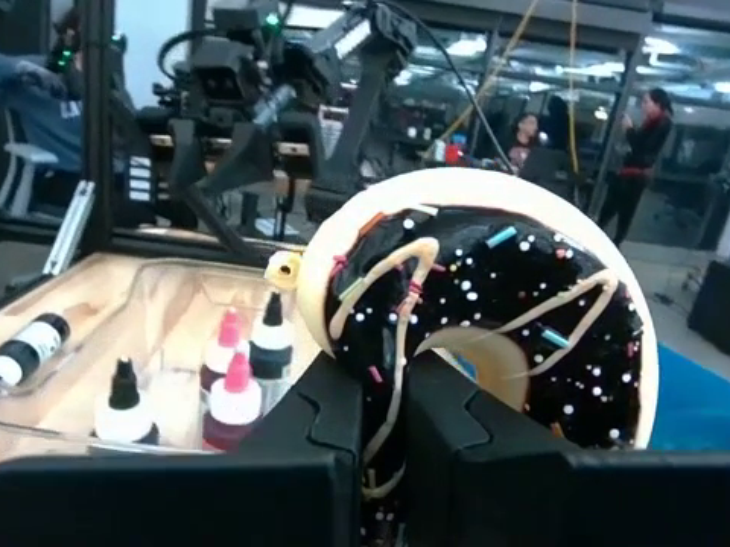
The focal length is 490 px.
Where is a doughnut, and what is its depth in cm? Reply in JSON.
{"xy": [460, 266], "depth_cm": 8.6}
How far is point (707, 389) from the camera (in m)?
0.45
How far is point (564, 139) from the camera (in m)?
4.33
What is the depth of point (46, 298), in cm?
57.3
